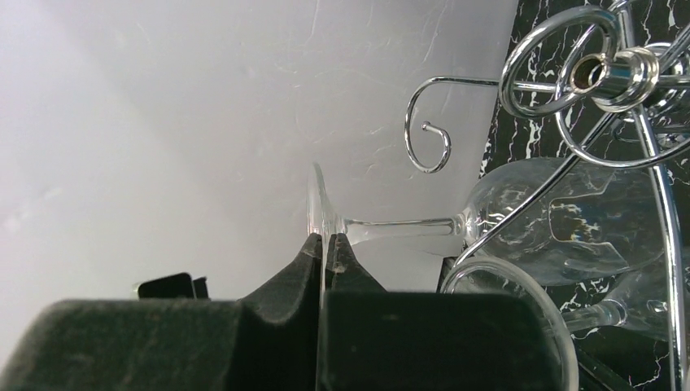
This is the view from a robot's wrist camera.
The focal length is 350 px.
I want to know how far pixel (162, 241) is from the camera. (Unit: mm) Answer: ~542 millimeters.
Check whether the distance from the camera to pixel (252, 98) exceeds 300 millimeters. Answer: Yes.
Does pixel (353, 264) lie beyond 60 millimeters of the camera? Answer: Yes.
